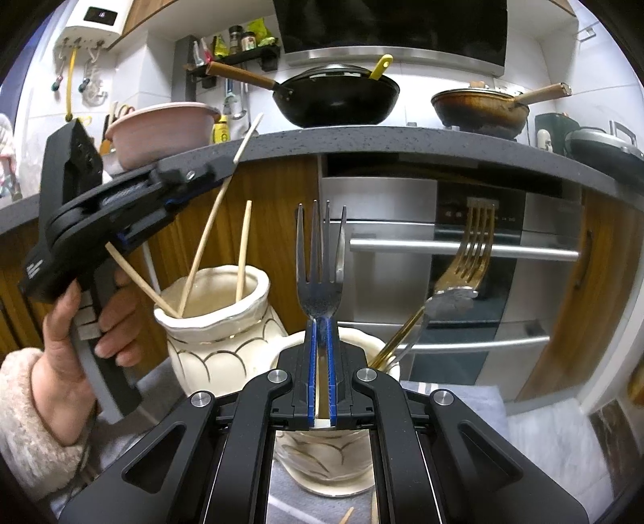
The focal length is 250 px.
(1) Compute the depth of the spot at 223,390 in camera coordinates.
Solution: about 12.9cm
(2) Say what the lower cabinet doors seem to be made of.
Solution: The lower cabinet doors seem to be made of wood or a wood-look material.
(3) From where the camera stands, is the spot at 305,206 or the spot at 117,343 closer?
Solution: the spot at 117,343
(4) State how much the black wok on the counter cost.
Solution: The photo can't tell what the black wok cost.
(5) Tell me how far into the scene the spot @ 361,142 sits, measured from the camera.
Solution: about 34.3cm
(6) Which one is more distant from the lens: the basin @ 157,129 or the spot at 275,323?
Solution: the basin @ 157,129
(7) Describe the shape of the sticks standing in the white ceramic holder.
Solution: Long, thin and straight
